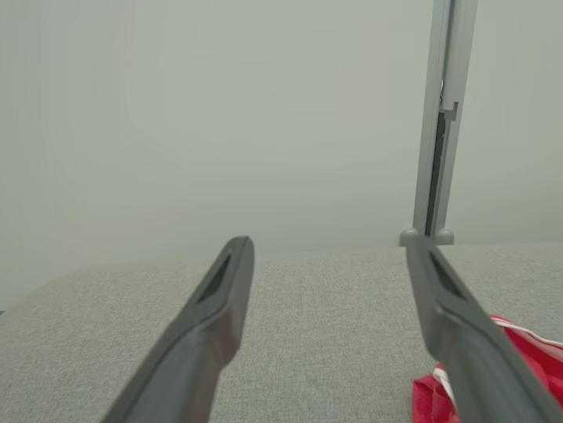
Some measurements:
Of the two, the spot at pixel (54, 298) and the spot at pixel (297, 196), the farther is the spot at pixel (297, 196).
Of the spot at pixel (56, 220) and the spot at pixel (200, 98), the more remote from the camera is the spot at pixel (56, 220).
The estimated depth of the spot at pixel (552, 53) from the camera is 0.639 meters.
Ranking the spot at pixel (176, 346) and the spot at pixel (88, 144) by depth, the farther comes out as the spot at pixel (88, 144).
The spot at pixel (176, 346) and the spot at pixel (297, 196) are 0.728 meters apart.
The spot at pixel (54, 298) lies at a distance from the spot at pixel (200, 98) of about 0.425 meters.
